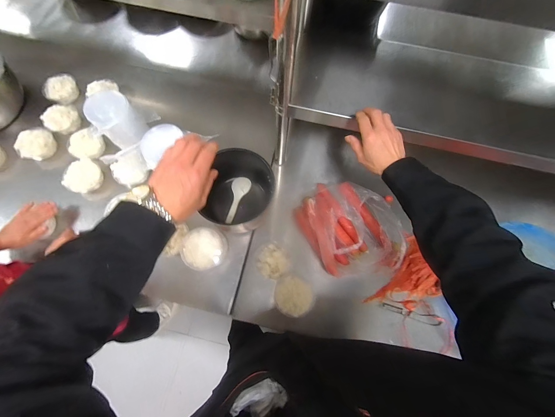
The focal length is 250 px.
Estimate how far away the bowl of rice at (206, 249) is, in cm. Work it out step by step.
Edges: (180, 248), (227, 248)
True size: about 13.3 cm
Size in pixels = 227 - 180 = 47 px
Distance = focal length * true size / size in pixels = 250 * 13.3 / 47 = 70.7 cm
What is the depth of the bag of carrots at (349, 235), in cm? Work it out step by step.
Edges: (298, 228), (402, 228)
True size: about 30.8 cm
Size in pixels = 402 - 298 = 104 px
Distance = focal length * true size / size in pixels = 250 * 30.8 / 104 = 74.0 cm
